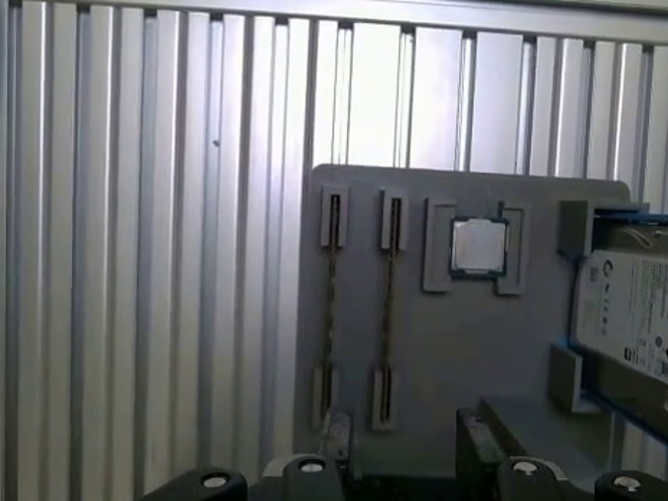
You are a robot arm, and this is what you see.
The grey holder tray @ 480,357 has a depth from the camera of 14.2 inches.
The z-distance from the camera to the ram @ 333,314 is 14.0 inches.
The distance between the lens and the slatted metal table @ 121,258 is 14.2 inches.
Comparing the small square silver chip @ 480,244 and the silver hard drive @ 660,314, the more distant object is the small square silver chip.
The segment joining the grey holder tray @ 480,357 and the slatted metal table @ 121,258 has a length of 9.2 inches.
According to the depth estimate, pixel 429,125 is 14.1 inches from the camera.
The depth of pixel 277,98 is 14.0 inches.
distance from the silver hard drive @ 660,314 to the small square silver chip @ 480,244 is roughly 4.3 inches
